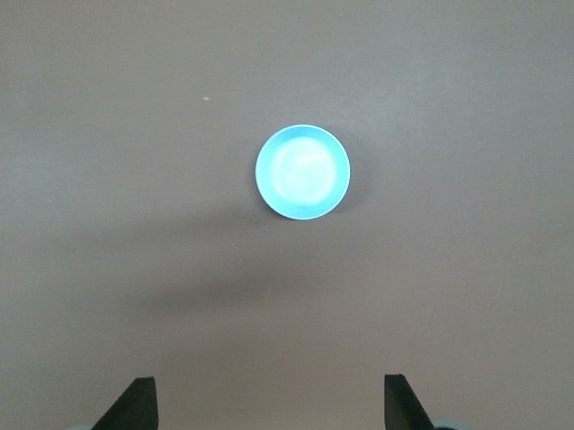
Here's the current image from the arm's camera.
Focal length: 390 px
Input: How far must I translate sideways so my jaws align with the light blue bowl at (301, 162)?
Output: Should be 0.021 metres right.
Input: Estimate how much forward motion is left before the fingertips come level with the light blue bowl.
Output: Looks like 0.378 metres.
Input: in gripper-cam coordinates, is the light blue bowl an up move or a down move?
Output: Should be up.
